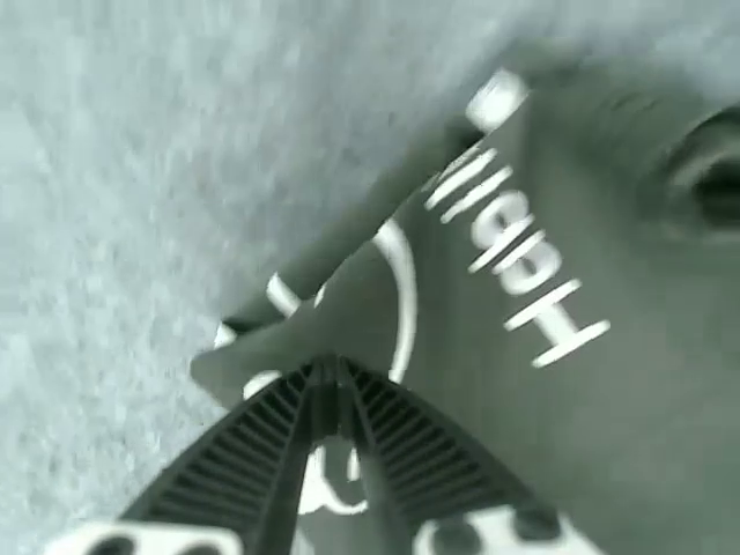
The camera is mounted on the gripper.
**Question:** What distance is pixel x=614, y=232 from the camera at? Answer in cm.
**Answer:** about 14.9 cm

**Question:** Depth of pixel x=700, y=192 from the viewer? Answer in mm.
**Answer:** about 147 mm

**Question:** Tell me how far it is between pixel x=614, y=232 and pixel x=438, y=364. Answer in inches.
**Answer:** about 2.5 in

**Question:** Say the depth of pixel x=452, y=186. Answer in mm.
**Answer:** about 158 mm

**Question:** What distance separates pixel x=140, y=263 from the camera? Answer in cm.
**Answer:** about 18.3 cm

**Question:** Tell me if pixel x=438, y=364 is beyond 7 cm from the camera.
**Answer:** yes

